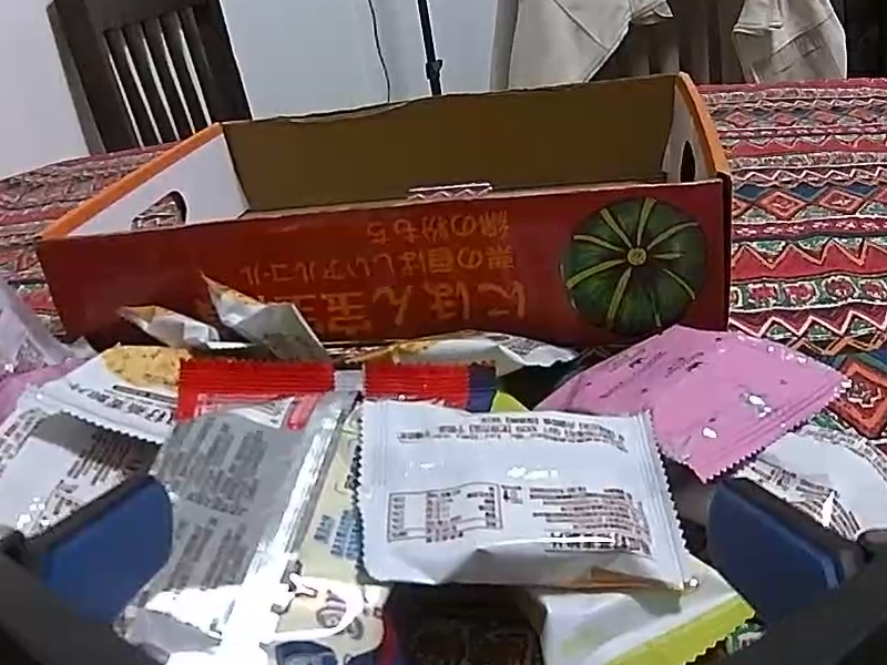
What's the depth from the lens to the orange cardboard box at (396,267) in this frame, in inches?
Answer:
It's roughly 13.4 in from the lens.
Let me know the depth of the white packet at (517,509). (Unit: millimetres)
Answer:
About 197 mm.
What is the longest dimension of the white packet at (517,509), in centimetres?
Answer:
I'd say 8.2 cm.
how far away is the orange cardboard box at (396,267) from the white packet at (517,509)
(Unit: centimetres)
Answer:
My estimate is 16.1 cm.
